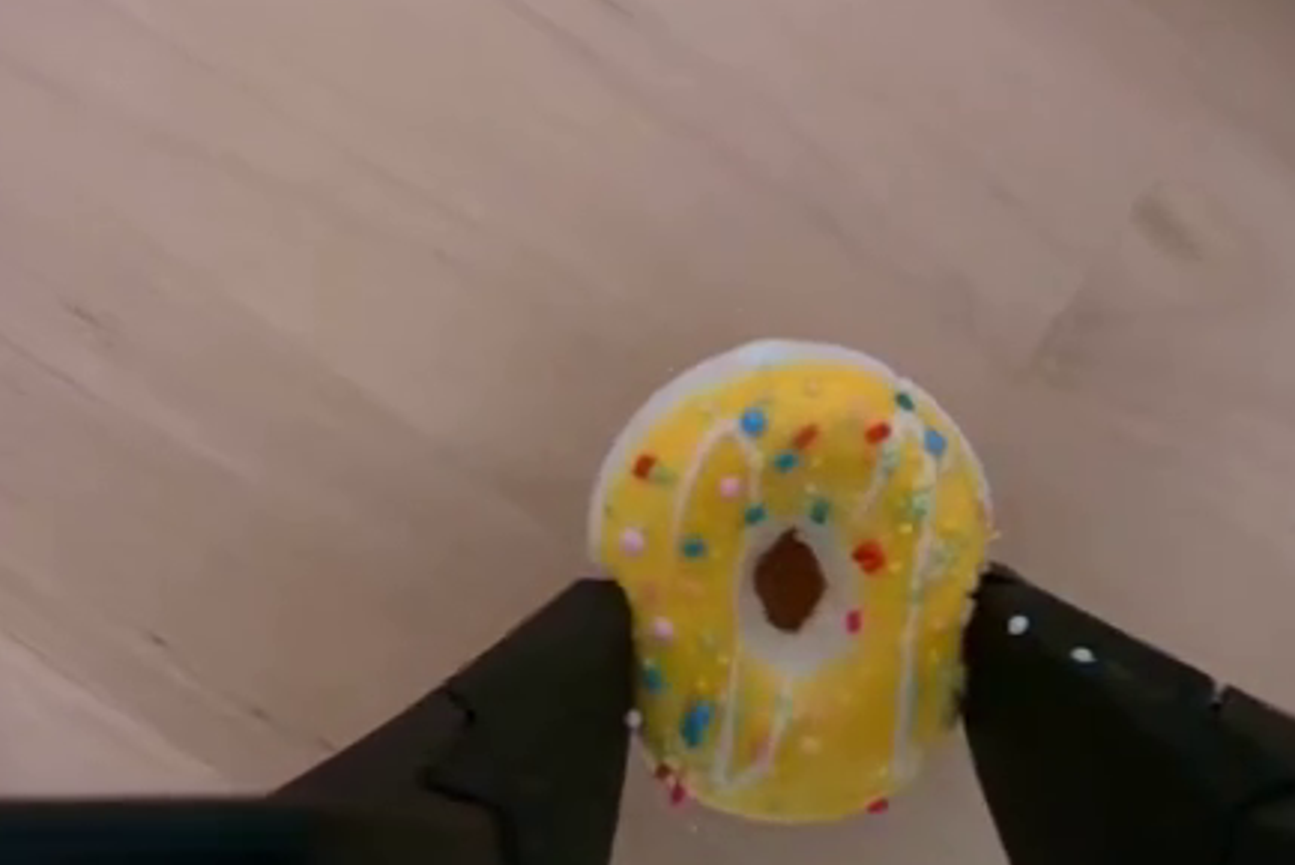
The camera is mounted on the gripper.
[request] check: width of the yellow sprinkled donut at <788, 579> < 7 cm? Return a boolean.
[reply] true
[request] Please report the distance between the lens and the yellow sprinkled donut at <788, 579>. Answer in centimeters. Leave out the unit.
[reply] 9.7
